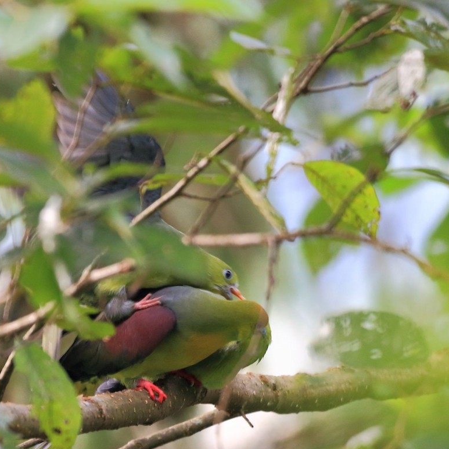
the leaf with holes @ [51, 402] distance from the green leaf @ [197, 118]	26.3 cm
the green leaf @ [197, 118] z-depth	73.1 cm
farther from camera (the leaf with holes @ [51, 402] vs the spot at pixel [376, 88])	the spot at pixel [376, 88]
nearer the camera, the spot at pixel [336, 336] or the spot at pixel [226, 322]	the spot at pixel [336, 336]
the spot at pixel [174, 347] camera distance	125.4 cm
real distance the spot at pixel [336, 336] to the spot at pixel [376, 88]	28.4 cm
